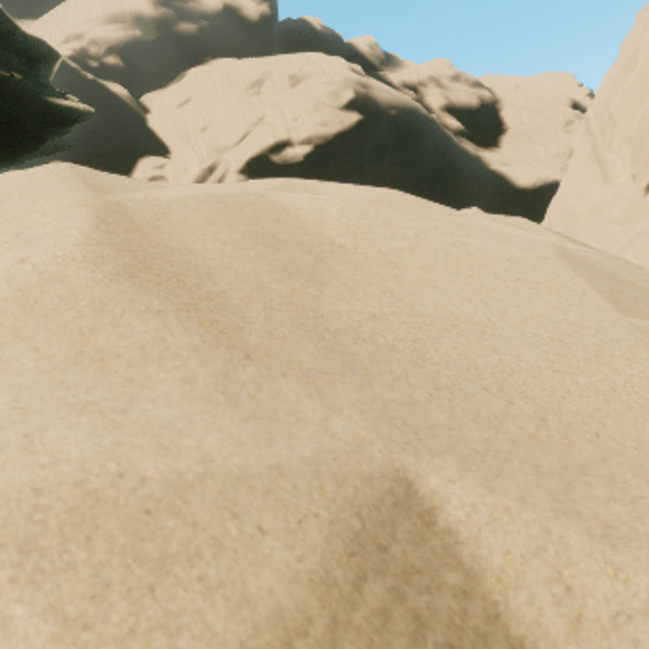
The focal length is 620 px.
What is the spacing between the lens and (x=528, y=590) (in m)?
0.58

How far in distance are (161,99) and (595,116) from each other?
1876 inches

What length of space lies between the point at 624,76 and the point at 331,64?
1646 inches

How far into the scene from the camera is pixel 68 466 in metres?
0.57

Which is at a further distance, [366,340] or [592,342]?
[592,342]

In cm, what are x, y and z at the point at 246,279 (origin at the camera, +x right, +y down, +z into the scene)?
(-12, -8, 105)

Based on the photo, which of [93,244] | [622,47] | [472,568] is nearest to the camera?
[472,568]

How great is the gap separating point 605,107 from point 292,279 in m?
38.9

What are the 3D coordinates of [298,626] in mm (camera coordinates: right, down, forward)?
(-14, 209, 499)

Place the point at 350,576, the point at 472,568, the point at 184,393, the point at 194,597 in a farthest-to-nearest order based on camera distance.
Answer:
1. the point at 184,393
2. the point at 472,568
3. the point at 350,576
4. the point at 194,597

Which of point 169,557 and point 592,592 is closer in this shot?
point 169,557

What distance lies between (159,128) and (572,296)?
6794 centimetres

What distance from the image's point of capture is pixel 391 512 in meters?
0.62

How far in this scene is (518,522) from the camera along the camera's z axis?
0.62m

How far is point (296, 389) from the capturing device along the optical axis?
0.76 meters

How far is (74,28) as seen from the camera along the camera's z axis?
67510 mm

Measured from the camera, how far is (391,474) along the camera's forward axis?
0.66 m

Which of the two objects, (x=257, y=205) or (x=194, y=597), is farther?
(x=257, y=205)

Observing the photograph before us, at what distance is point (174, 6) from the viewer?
2893 inches

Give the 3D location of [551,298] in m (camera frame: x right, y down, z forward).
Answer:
(0.46, -0.05, 1.21)

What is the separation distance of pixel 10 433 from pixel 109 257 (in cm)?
43

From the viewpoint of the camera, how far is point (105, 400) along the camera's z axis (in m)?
0.68

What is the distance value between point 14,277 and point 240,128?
62.7 m
